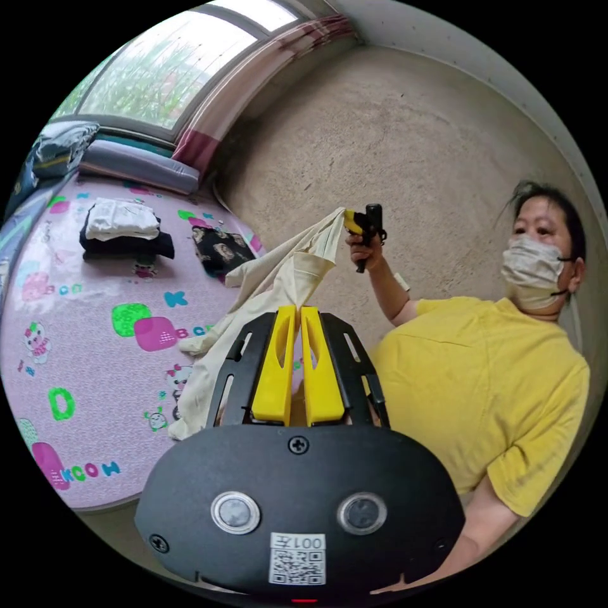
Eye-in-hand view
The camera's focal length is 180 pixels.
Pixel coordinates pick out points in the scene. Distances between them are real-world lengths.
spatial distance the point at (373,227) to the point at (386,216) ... 0.631 m
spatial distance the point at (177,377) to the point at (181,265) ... 0.581 m
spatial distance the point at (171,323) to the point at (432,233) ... 1.318 m
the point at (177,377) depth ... 0.462 m
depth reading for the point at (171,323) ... 0.568 m
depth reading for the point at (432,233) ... 0.783 m
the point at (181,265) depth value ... 0.759 m
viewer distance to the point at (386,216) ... 0.896 m
